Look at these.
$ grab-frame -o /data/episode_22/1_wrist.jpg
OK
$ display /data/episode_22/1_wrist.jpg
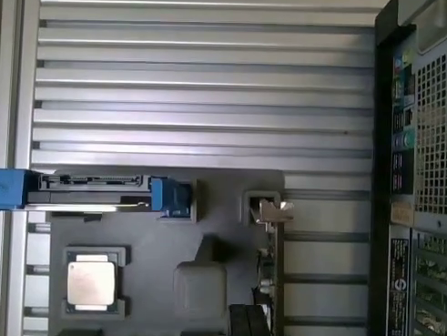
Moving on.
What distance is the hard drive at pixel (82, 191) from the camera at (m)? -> 0.184 metres
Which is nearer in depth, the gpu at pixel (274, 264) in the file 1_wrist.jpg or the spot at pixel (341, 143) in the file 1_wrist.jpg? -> the gpu at pixel (274, 264) in the file 1_wrist.jpg
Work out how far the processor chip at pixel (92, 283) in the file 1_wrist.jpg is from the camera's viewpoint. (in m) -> 0.309 metres
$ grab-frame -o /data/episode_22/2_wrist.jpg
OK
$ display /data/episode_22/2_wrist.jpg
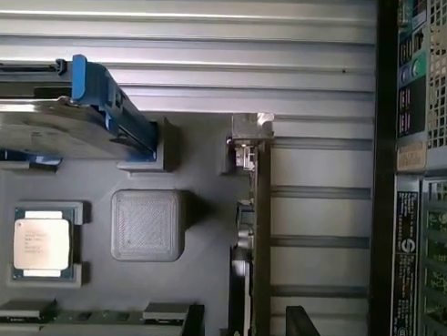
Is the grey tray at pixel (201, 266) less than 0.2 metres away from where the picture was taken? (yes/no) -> no
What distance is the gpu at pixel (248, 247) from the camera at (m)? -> 0.211 metres
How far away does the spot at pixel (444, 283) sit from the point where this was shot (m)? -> 0.235 metres
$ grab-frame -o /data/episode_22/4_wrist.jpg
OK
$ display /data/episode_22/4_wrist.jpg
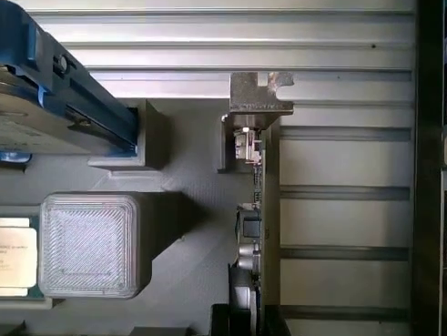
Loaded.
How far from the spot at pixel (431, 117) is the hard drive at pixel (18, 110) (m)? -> 0.219 metres
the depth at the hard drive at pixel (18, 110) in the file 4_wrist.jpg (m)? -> 0.121 metres
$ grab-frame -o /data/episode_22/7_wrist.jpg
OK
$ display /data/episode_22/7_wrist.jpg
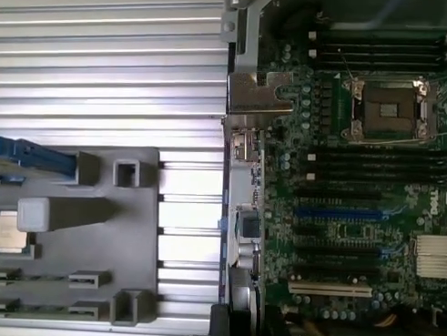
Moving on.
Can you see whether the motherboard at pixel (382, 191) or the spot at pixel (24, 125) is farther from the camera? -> the spot at pixel (24, 125)
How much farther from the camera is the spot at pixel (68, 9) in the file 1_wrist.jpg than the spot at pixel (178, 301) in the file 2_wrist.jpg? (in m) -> 0.082 metres
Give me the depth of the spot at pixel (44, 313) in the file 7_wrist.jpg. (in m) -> 0.398 metres
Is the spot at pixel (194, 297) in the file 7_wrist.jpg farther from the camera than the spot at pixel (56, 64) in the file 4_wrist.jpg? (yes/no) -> yes
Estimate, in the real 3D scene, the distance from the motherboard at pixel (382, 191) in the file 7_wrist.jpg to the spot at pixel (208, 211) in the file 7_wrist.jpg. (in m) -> 0.196 metres
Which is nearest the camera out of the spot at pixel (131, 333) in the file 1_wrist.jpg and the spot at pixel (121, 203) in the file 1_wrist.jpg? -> the spot at pixel (121, 203) in the file 1_wrist.jpg
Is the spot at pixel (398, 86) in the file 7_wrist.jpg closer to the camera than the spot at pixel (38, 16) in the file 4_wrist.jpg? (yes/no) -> no
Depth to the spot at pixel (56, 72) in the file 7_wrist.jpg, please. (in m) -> 0.457 metres
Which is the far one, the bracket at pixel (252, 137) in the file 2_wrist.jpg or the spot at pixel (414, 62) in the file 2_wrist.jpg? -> the spot at pixel (414, 62) in the file 2_wrist.jpg
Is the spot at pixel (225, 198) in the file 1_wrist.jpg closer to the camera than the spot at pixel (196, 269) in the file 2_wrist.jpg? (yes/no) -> no
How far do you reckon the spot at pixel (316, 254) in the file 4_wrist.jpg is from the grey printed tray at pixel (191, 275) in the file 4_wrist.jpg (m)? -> 0.082 metres
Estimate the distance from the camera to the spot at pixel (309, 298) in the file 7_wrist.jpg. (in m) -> 0.381 metres
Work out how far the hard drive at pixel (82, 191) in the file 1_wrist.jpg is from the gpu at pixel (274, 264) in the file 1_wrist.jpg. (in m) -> 0.144 metres
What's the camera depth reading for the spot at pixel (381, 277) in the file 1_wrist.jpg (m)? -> 0.318 metres
